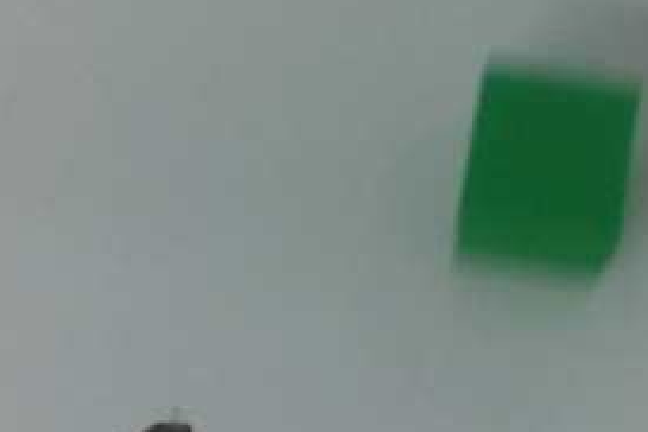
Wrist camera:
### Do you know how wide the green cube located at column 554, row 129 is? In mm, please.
The green cube located at column 554, row 129: about 48 mm.

